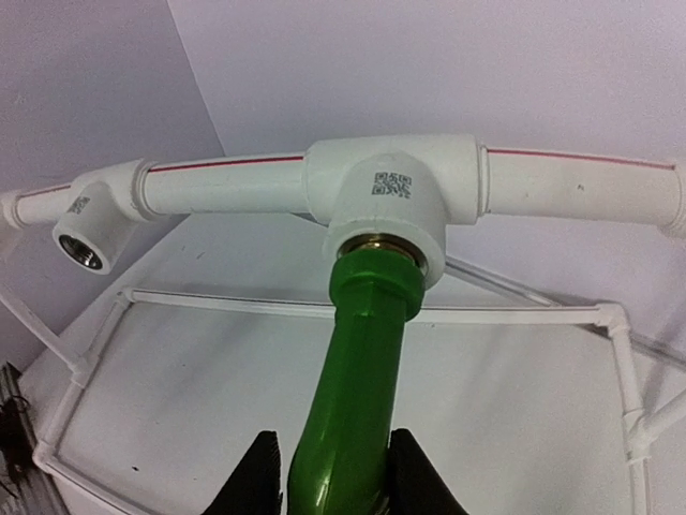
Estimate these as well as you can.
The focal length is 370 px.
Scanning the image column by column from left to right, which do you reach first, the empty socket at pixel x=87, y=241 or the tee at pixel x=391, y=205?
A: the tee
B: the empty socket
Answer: B
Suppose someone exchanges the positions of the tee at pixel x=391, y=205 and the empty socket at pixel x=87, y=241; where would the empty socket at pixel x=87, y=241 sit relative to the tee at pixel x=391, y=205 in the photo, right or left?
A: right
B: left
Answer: A
